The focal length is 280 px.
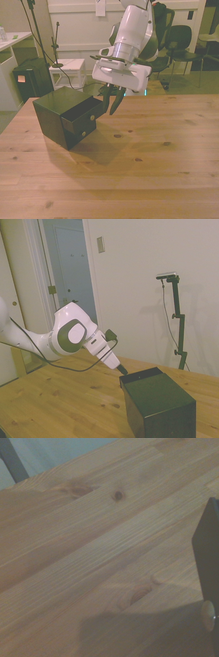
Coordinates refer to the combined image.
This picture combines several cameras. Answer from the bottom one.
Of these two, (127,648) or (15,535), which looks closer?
(127,648)

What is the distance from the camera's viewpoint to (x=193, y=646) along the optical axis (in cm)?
29.6

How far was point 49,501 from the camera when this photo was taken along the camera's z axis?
0.424 m

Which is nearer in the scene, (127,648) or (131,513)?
(127,648)

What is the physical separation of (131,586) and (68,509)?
15.8 cm

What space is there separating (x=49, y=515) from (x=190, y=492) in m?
0.221

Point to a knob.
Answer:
(208, 615)

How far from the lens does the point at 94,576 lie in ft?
1.134

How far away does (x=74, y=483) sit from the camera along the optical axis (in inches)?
17.69

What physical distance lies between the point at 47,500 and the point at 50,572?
0.428 feet

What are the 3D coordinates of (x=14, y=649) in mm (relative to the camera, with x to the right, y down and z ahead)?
(-101, 108, 292)

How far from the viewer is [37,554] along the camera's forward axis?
36.5cm

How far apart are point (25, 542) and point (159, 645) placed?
21.8cm

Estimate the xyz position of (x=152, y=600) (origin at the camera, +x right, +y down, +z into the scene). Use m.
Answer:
(0.051, 0.063, 0.327)

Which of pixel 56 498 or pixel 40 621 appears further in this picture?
pixel 56 498

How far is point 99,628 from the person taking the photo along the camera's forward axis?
1.004 feet

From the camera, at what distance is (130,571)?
1.151ft

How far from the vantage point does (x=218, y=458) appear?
48.9 cm
